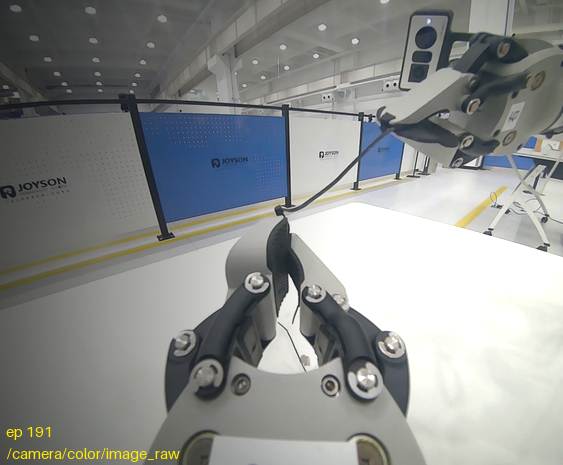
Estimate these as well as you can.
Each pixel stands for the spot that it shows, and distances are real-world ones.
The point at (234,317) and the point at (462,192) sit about 4.01 meters from each other.
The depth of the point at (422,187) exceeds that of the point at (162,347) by 3.18 meters.
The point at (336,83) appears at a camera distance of 5.17 meters.
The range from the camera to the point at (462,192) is 3.02 meters.
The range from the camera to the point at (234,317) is 0.08 meters.
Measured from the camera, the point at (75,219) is 1.57 meters away.
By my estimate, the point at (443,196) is 2.92 meters from the camera.
